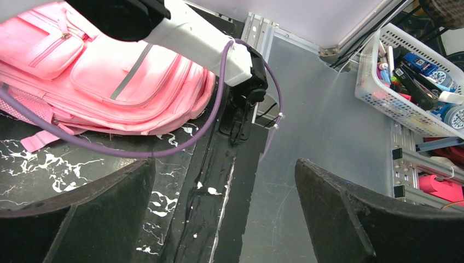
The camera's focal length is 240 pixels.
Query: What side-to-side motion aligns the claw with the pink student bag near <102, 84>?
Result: 8.7 in left.
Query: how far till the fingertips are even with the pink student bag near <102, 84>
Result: 9.8 in.
